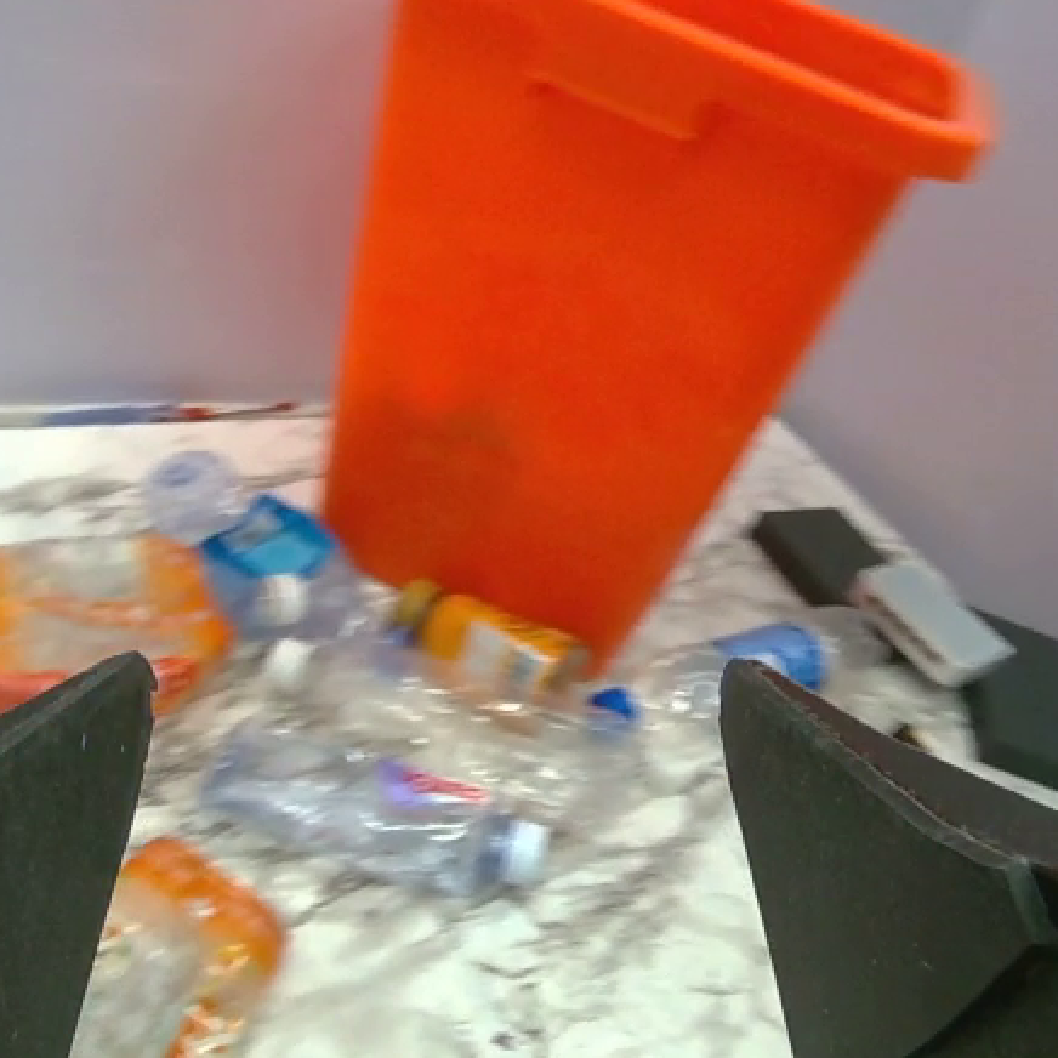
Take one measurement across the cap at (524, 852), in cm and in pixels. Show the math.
Real size: about 3.0 cm
Opposite edges: (519, 883), (529, 823)
Apparent size = sqrt((529 - 519)^2 + (883 - 823)^2) = 61 px
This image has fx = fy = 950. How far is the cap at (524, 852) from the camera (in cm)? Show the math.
Depth = focal length * real size / apparent size = 950 * 3.0 / 61 = 46.7 cm
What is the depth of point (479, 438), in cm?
55.1
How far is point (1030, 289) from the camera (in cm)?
80.3
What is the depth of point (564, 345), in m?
0.50
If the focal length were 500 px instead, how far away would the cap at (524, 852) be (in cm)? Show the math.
Depth = focal length * real size / apparent size = 500 * 3.0 / 61 = 24.6 cm
